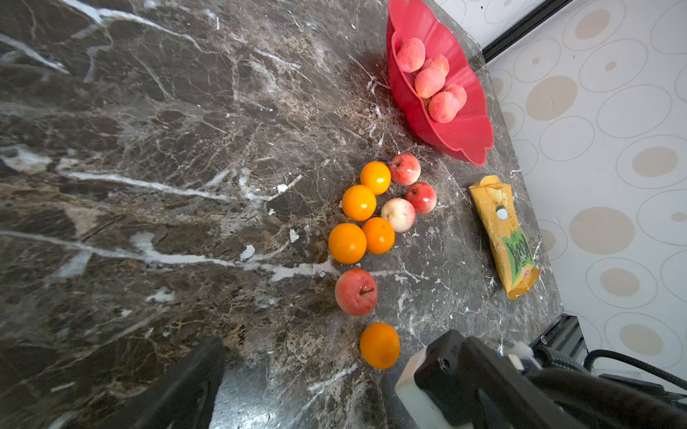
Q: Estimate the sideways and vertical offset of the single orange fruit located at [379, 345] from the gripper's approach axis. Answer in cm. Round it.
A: The sideways and vertical offset from the gripper's axis to the single orange fruit located at [379, 345] is 3 centimeters right and 9 centimeters down.
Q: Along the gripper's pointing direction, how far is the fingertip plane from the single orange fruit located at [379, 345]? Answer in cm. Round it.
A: 6 centimeters.
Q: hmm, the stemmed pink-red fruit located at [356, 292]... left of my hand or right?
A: For the stemmed pink-red fruit located at [356, 292], it's right.
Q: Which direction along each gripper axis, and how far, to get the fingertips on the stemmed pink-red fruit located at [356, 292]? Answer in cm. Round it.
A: In the tool frame, the offset from the fingertips to the stemmed pink-red fruit located at [356, 292] is 1 centimeter right, 5 centimeters down and 8 centimeters forward.
